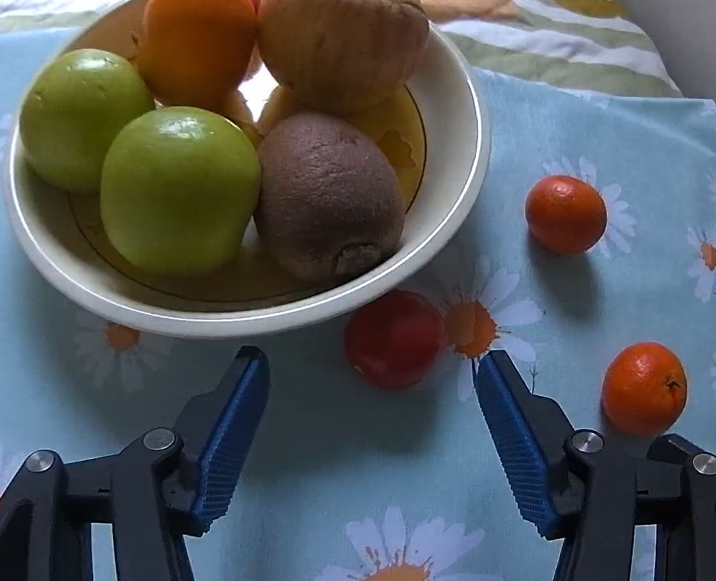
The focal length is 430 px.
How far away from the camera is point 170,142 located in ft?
0.351

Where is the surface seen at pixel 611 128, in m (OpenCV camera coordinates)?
(0.157, -0.097, 0.222)

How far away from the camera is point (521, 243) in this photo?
177 mm

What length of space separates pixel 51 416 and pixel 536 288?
197mm

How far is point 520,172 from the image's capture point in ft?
0.635

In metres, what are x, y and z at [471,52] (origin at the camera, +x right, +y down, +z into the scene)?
(0.151, -0.316, 0.503)

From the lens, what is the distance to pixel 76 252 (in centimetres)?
12.8

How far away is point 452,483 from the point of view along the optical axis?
0.449ft

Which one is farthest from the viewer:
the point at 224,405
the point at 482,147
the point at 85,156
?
the point at 482,147

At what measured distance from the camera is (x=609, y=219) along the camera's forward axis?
19.2 centimetres

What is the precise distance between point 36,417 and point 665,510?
0.188 meters

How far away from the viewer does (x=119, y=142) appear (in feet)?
0.350

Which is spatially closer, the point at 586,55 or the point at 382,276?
the point at 382,276

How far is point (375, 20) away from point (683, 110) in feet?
0.967

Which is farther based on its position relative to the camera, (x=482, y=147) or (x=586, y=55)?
(x=586, y=55)

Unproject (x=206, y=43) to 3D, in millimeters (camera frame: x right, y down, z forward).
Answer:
(-56, -88, 132)

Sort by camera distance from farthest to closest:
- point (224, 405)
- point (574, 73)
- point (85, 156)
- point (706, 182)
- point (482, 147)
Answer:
point (574, 73)
point (706, 182)
point (482, 147)
point (85, 156)
point (224, 405)

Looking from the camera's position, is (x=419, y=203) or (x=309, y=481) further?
(x=419, y=203)

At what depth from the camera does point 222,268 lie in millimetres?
142

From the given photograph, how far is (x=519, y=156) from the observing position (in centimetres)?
19.8

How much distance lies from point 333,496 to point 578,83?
0.596 meters

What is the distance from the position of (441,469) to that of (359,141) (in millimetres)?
113

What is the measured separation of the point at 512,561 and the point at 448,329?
0.093 metres
